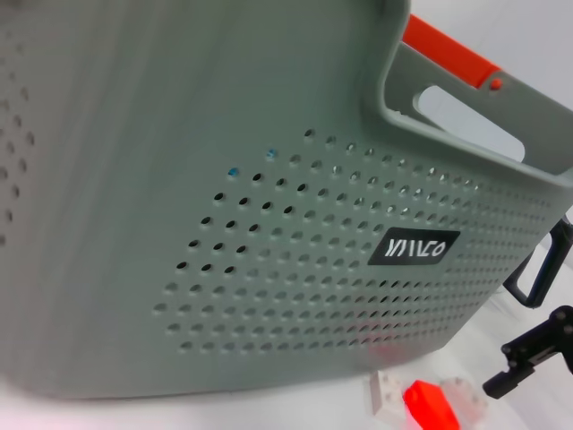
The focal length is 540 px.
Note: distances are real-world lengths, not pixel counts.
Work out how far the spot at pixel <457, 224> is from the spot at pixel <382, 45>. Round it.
13 centimeters
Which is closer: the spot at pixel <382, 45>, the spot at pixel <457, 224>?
the spot at pixel <382, 45>
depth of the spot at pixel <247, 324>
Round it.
23 centimeters
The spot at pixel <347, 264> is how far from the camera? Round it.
24 centimeters
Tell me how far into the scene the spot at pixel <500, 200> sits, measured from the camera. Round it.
28 centimeters
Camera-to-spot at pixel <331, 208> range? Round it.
21 centimeters
